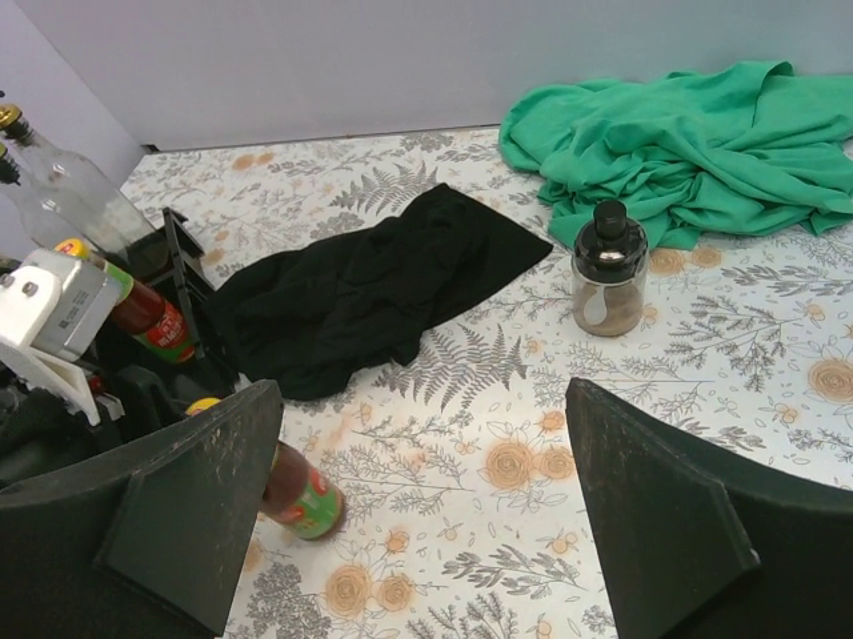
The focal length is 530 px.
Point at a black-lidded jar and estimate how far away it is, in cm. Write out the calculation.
Position in the image: (611, 272)
Edge pixels: (572, 264), (646, 272)
Span in pixels = √((646 − 572)² + (272 − 264)²) = 74 px
Real span ≈ 6.0 cm
Depth = focal length × real span ÷ span in pixels = 530 × 6.0 ÷ 74 = 43.0 cm
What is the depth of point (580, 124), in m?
0.577
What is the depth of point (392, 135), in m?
0.775
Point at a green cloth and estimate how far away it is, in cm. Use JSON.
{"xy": [680, 133], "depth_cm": 50.5}
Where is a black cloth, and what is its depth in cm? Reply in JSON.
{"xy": [359, 288], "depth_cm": 52.8}
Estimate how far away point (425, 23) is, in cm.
66.0
